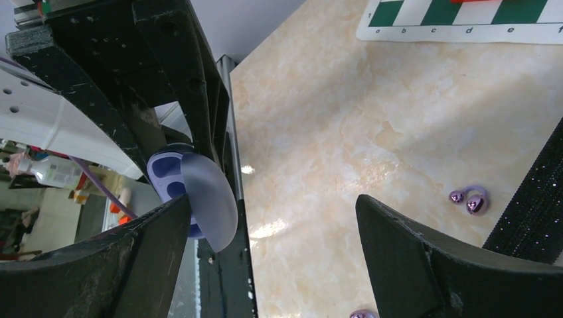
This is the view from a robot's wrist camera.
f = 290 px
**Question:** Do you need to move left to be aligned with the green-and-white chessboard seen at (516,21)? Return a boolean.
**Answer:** false

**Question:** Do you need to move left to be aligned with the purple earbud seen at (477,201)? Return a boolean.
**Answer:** false

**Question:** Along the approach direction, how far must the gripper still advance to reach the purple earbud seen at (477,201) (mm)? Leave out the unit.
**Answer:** 49

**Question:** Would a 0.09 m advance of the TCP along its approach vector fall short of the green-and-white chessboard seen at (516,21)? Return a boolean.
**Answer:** true

